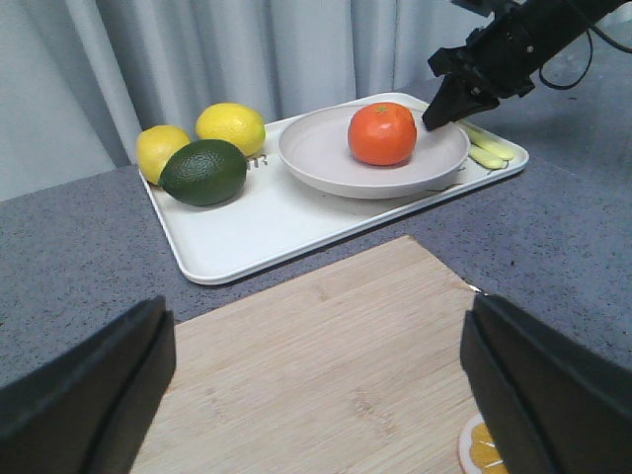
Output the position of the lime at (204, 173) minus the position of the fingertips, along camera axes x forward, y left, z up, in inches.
[14.0, 4.2, 3.0]
